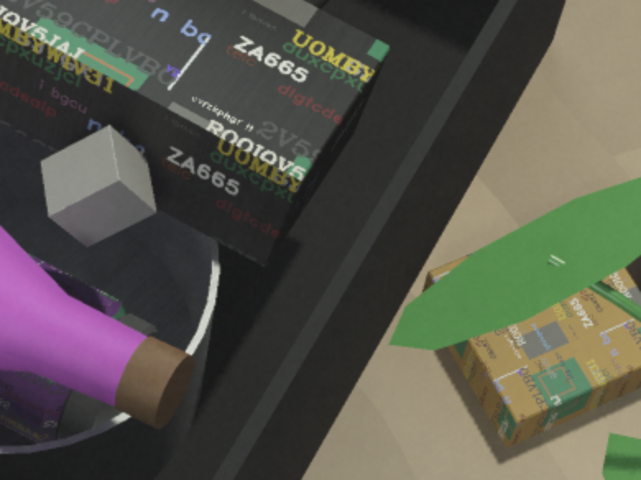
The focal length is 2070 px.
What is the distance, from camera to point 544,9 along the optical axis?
94.3cm

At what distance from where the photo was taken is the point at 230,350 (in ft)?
3.08

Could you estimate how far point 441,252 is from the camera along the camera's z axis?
3.198 feet

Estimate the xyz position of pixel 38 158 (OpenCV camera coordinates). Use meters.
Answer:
(-0.127, -0.037, 0.928)

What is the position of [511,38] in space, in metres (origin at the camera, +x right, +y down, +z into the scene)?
(0.082, -0.086, 0.881)

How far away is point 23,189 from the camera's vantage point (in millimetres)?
951

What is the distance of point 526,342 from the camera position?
36.36 inches

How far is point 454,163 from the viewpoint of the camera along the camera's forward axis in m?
0.90

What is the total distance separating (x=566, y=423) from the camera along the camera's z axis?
93.8 centimetres

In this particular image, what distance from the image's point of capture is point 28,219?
956mm

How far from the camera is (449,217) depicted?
976mm

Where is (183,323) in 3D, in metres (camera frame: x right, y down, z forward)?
(-0.062, 0.037, 0.937)
